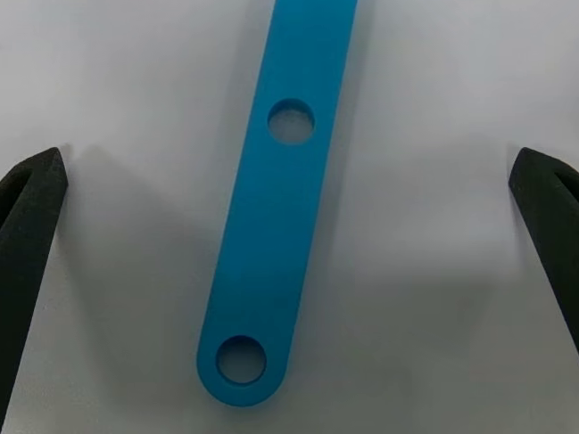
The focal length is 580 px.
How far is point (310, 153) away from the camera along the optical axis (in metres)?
0.13

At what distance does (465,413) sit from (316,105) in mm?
73

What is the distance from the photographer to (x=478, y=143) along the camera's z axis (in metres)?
0.14

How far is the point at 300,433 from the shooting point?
0.408 ft

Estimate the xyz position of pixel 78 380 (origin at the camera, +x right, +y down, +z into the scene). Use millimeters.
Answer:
(-46, 35, 123)

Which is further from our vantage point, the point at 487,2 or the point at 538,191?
the point at 487,2

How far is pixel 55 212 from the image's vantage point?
119 millimetres

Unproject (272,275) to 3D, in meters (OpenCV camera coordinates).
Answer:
(-0.004, 0.012, 0.120)

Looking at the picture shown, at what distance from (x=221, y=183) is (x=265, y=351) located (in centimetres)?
3.9

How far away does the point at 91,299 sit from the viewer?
0.13m

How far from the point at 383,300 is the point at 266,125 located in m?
0.05

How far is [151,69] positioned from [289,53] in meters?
0.03

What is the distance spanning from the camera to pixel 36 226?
0.349 ft

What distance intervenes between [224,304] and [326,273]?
0.082 ft

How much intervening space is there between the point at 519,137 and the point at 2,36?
0.416ft

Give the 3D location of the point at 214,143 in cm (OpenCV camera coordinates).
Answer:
(-1.8, -1.7, 13.4)

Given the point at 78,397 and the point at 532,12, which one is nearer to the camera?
the point at 78,397

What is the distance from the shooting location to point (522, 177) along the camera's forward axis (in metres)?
0.13

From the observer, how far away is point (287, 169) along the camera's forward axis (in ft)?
0.41

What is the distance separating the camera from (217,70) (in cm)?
13.8
